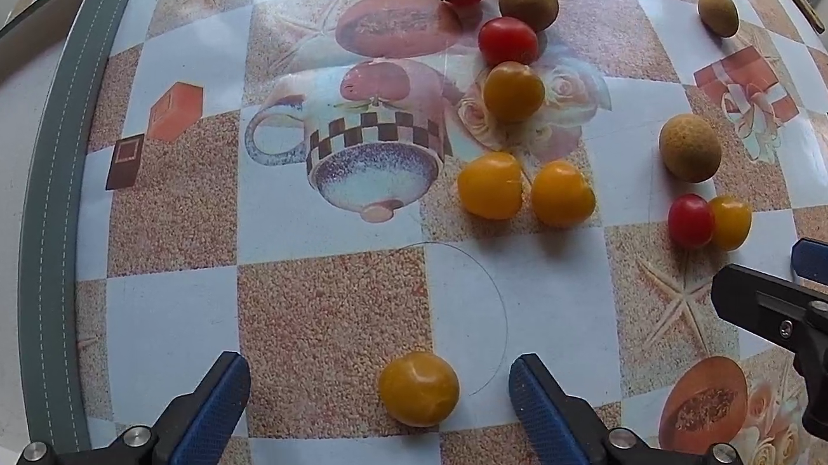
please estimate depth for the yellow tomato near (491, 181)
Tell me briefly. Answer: I'd say 114 mm.
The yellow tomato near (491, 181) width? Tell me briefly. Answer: Probably around 20 mm.
